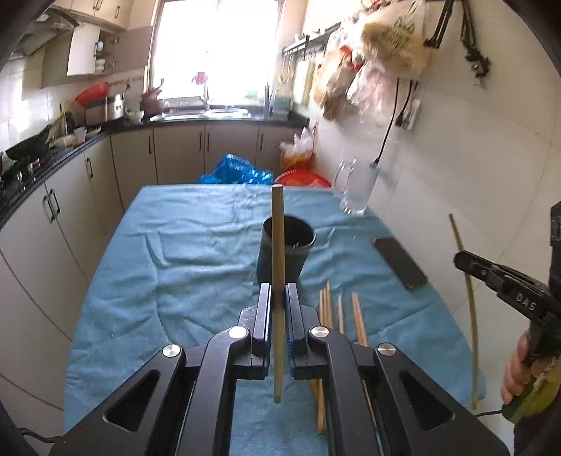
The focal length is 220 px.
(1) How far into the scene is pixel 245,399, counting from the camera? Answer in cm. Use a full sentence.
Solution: The photo places pixel 245,399 at a depth of 20.3cm.
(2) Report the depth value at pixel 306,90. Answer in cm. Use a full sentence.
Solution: The estimated depth of pixel 306,90 from the camera is 131.5cm.
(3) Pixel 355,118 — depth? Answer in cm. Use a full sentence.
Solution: Measured from the camera, pixel 355,118 is 86.7cm away.
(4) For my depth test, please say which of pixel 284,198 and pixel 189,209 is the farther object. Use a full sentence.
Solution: Given pixel 284,198 and pixel 189,209, the farther one from the lens is pixel 284,198.
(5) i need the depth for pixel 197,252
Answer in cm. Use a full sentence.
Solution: Along the camera's viewing axis, pixel 197,252 is 38.8cm out.
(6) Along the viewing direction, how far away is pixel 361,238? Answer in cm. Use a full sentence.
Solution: Pixel 361,238 sits 51.0cm from the camera.
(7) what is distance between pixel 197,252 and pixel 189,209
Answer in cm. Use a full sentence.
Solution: Pixel 197,252 and pixel 189,209 sit about 15.4cm from each other.
